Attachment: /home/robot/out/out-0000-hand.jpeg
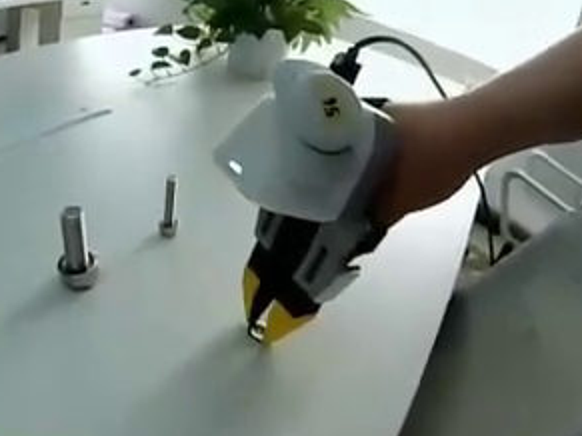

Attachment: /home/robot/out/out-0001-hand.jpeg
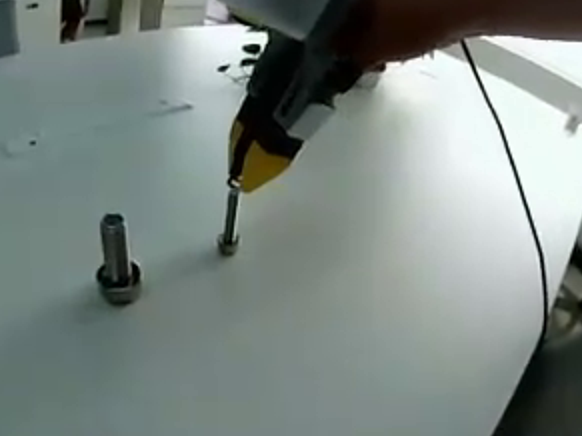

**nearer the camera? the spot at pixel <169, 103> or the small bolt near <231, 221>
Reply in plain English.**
The small bolt near <231, 221>, it seems.

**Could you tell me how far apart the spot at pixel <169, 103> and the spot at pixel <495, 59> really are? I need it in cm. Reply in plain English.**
Roughly 237.7 cm.

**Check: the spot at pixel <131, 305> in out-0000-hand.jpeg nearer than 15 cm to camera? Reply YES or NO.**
NO

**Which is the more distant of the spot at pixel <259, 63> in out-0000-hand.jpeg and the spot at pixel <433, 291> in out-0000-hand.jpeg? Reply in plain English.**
I think the spot at pixel <259, 63> in out-0000-hand.jpeg.

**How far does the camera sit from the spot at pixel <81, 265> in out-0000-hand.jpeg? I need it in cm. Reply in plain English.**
Its depth is about 30.6 cm.

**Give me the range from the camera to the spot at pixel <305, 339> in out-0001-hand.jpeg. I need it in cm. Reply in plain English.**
Depth: 30.3 cm.

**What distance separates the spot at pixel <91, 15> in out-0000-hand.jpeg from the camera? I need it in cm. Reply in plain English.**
The spot at pixel <91, 15> in out-0000-hand.jpeg sits about 301.4 cm away.

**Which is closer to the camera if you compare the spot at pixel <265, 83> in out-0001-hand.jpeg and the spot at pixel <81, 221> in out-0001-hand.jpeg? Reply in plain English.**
Closer: the spot at pixel <265, 83> in out-0001-hand.jpeg

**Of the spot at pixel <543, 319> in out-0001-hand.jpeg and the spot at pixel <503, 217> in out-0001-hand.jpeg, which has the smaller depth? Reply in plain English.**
The spot at pixel <543, 319> in out-0001-hand.jpeg is nearer.

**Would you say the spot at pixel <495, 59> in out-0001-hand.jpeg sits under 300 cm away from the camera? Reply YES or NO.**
YES

